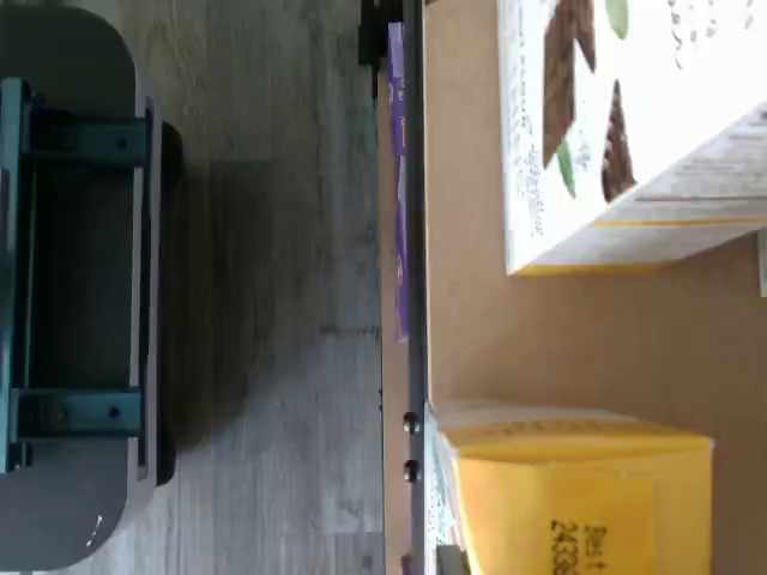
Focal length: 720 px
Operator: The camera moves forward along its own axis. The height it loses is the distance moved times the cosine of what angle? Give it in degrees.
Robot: 7
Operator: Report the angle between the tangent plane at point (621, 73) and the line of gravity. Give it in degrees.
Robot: 0
